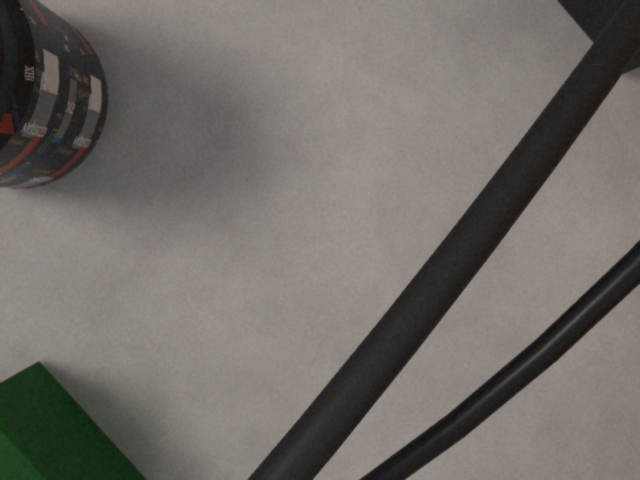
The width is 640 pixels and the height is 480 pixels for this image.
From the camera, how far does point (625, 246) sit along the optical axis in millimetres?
359

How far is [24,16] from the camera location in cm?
26.0

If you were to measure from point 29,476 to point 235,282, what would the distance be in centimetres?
12.1

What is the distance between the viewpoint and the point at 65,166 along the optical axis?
0.34m

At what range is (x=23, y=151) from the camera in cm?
28.1

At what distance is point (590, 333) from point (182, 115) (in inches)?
8.65

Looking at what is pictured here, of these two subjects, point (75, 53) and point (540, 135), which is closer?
point (540, 135)

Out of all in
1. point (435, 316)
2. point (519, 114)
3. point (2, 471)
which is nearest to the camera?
point (435, 316)

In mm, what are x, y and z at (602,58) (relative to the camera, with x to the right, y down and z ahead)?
(70, -45, 186)

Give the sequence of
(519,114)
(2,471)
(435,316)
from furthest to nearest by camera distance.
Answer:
(519,114)
(2,471)
(435,316)

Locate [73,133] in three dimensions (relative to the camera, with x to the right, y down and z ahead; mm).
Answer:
(-103, -44, 316)

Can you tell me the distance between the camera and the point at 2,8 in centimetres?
24.9

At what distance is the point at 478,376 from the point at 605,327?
6.5 centimetres

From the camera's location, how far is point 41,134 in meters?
0.28

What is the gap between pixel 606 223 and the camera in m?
0.36

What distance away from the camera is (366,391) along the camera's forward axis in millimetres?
158

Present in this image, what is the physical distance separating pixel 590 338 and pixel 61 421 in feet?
0.81

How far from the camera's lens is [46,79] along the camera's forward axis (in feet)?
0.89

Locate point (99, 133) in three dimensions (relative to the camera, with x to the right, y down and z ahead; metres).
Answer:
(-0.101, -0.049, 0.348)

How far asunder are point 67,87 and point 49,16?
2.9 cm

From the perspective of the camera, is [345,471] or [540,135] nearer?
[540,135]

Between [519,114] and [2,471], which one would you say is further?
[519,114]

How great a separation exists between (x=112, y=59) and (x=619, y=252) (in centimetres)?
25.6
